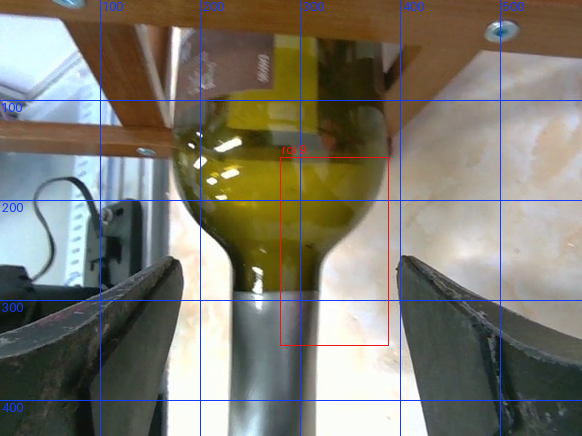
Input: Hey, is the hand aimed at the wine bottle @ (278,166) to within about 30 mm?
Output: no
